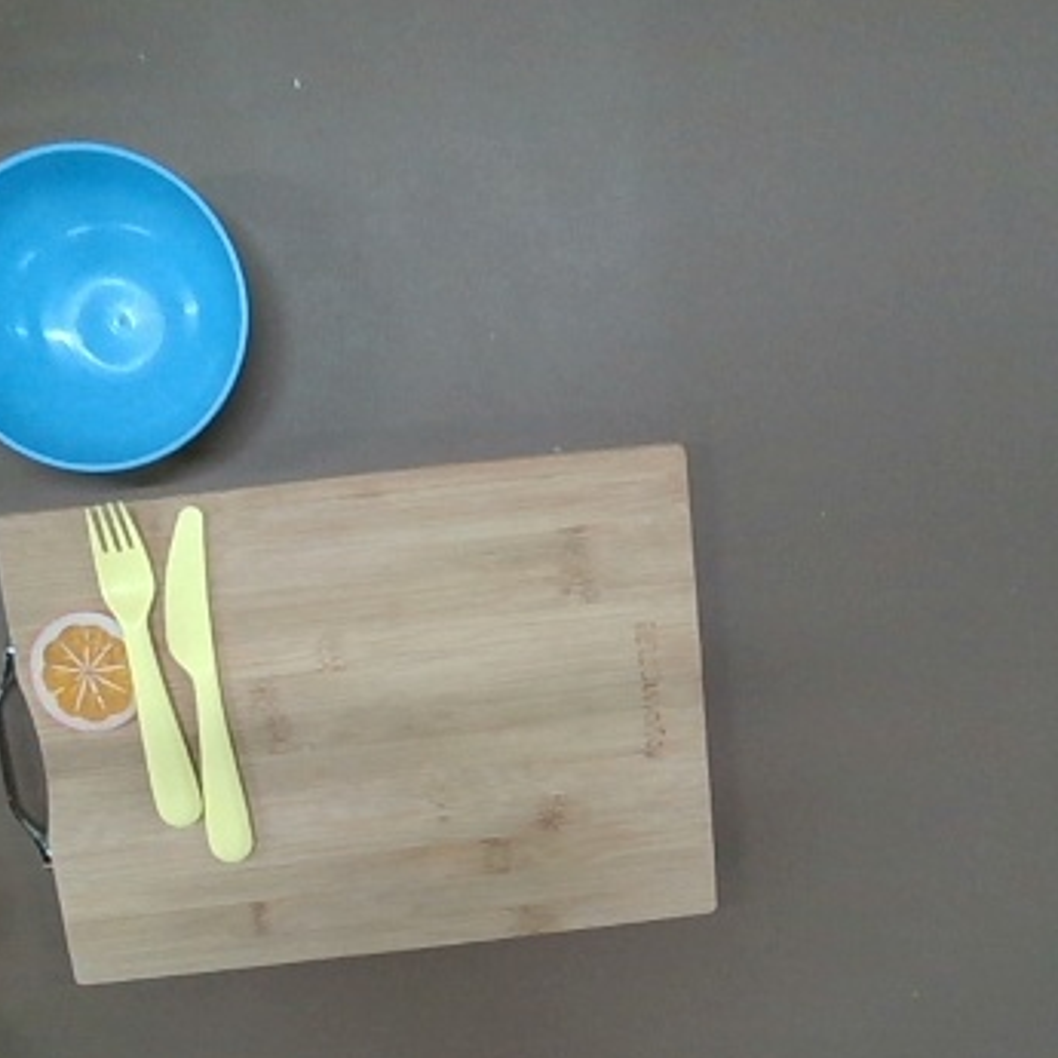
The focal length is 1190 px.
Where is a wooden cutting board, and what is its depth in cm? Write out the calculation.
Position in the image: (381, 709)
Edge pixels: (42, 750), (700, 678)
Apparent size = √((700 − 42)² + (750 − 678)²) = 662 px
True size ≈ 32.0 cm
Distance from the camera = focal length × true size ÷ apparent size = 1190 × 32.0 ÷ 662 = 57.5 cm
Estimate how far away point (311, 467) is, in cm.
56.6
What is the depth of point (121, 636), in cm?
55.8
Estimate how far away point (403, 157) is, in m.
0.543
